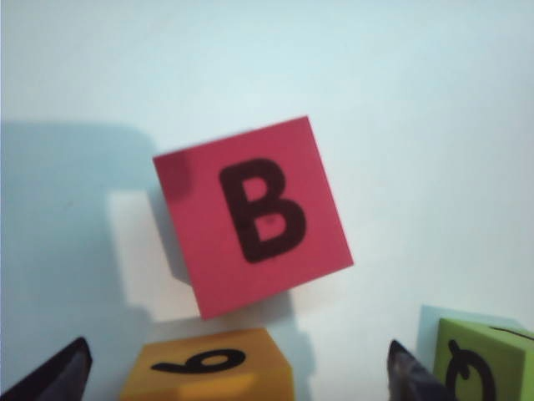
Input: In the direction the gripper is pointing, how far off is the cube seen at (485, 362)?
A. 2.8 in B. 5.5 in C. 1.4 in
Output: C.
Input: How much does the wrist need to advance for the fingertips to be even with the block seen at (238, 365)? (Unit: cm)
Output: 1.7 cm.
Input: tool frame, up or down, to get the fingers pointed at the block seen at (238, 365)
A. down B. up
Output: A.
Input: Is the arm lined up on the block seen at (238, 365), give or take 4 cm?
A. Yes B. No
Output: A.
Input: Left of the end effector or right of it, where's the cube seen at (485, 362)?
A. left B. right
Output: B.
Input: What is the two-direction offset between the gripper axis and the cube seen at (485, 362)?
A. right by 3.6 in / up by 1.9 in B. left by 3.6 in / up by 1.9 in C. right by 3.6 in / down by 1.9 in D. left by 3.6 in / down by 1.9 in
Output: C.
